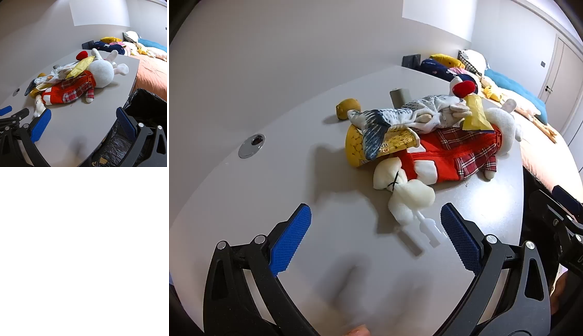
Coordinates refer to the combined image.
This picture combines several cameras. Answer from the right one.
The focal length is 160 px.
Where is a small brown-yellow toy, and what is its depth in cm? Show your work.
Pixel: (347, 106)
Edges: (336, 115), (358, 101)
Span in the image = √((358 − 336)² + (115 − 101)²) = 26 px
True span ≈ 4.5 cm
Depth = focal length × true span / span in the image = 160 × 4.5 / 26 = 27.7 cm
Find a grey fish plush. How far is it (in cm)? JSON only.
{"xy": [402, 113], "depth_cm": 18.5}
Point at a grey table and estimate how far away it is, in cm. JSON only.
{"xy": [259, 181], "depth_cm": 18.7}
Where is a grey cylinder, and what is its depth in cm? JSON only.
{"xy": [400, 97], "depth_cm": 25.8}
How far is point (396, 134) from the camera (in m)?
0.180
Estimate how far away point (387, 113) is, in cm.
17.7
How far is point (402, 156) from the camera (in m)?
0.188
